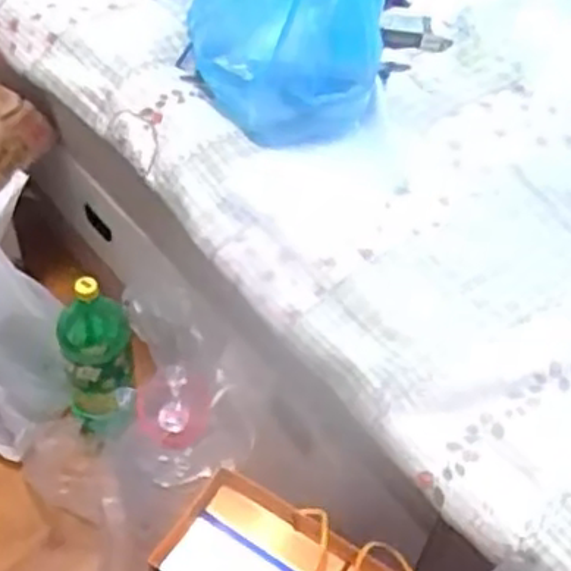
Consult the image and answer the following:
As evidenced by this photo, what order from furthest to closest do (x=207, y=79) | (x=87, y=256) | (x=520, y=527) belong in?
(x=87, y=256), (x=207, y=79), (x=520, y=527)

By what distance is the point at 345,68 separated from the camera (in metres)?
1.128

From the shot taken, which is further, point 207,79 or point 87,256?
point 87,256

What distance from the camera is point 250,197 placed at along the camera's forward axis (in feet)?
3.531

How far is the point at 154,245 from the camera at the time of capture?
1248 millimetres

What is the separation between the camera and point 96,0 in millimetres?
1284

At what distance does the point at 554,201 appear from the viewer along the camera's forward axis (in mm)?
1084

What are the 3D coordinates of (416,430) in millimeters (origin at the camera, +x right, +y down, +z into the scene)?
(130, 146, 902)

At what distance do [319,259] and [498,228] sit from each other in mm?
217

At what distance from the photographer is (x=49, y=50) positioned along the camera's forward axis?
4.028 feet

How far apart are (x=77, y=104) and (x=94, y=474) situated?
55.0 centimetres

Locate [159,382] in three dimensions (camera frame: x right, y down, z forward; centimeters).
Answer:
(-15.3, 11.7, 105.6)

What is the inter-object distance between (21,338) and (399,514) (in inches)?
23.89

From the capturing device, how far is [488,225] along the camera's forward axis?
3.475ft

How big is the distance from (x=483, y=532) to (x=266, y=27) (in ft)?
2.179

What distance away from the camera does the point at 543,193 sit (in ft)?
3.597

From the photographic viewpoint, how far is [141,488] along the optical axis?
1.028 metres

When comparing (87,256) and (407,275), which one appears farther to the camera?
(87,256)

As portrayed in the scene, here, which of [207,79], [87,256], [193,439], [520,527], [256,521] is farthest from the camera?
[87,256]

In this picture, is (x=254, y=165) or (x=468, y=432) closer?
(x=468, y=432)

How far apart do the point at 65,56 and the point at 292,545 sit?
0.741 metres

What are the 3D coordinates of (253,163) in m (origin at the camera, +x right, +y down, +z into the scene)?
(-0.041, -0.151, 1.095)

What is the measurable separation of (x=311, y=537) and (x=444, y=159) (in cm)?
49.9
